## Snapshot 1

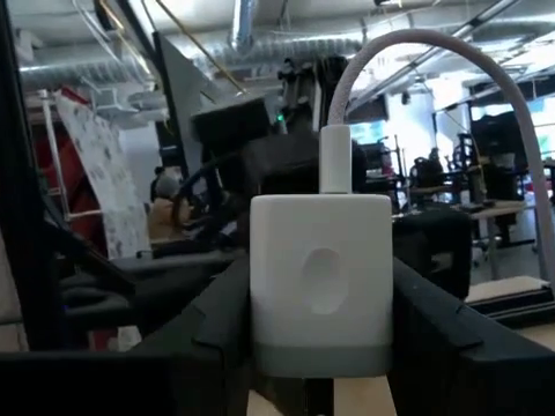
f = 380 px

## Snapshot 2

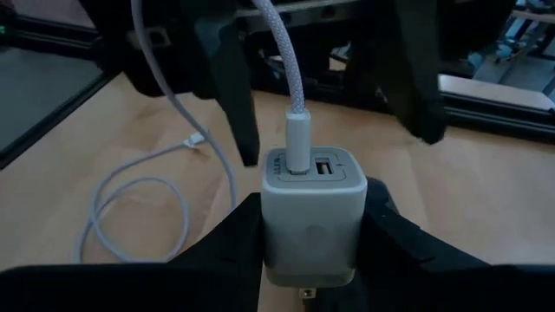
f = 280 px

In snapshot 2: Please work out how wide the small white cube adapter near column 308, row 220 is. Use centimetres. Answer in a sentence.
The small white cube adapter near column 308, row 220 has a width of 2.8 cm.
